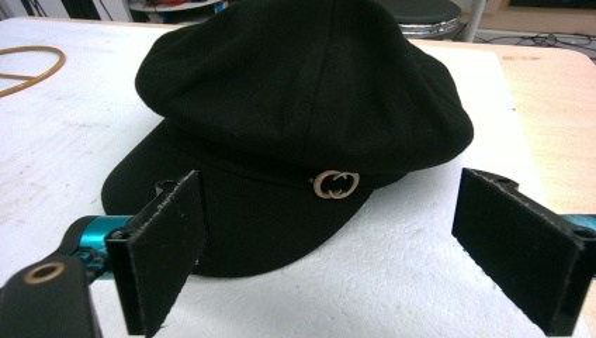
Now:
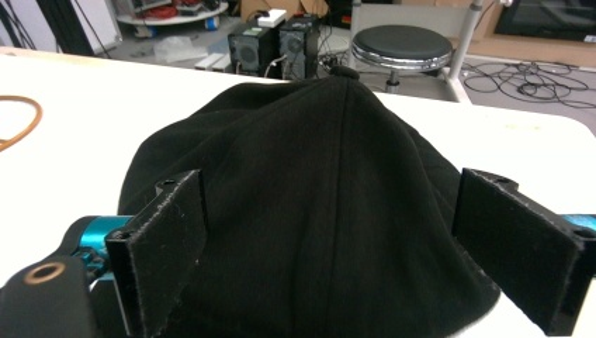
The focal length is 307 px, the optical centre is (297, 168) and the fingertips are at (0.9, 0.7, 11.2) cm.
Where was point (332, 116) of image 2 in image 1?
[323, 5]
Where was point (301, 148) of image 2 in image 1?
[294, 28]
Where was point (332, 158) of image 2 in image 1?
[322, 37]
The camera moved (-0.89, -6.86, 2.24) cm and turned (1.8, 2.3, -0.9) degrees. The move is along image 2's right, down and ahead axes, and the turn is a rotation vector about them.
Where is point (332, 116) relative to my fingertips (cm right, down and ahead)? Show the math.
In image 1: (323, 5)
Lens distortion: small
Without the rotation = (323, 5) rotated by (-1.8, -2.3, 0.9) degrees = (313, 18)
Parallax in y = 18 - 116 = -98 px
Pixels from centre = 18 - 168 = -150 px
Depth = (focal length * move down - pixels from centre * move ahead) / parallax = (307 * (-6.86) - (-150) * 2.24) / (-98) = (-2106.02 - (-336)) / (-98) = -1770.02 / (-98) = 18.1 cm
Right of the camera = (x - centre x) * depth / focal length = (332 - 297) * 18.1 / 307 = 2.1 cm
Down from the camera = (y - centre y) * depth / focal length = (116 - 168) * 18.1 / 307 = -3.1 cm
Offset = (right, down, depth) - fingertips = (2.1, -3.1, 18.1) - (0.9, 0.7, 11.2) = (1.2, -3.8, 6.9) cm
Between the fingers? no
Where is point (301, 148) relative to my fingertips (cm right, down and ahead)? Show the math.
In image 1: (294, 28)
Lens distortion: small
Without the rotation = (294, 28) rotated by (-1.8, -2.3, 0.9) degrees = (284, 39)
Parallax in y = 39 - 148 = -109 px
Pixels from centre = 39 - 168 = -129 px
Depth = (focal length * move down - pixels from centre * move ahead) / parallax = (307 * (-6.86) - (-129) * 2.24) / (-109) = (-2106.02 - (-288.96)) / (-109) = -1817.06 / (-109) = 16.7 cm
Right of the camera = (x - centre x) * depth / focal length = (301 - 297) * 16.7 / 307 = 0.2 cm
Down from the camera = (y - centre y) * depth / focal length = (148 - 168) * 16.7 / 307 = -1.1 cm
Offset = (right, down, depth) - fingertips = (0.2, -1.1, 16.7) - (0.9, 0.7, 11.2) = (-0.7, -1.8, 5.5) cm
Between the fingers? no
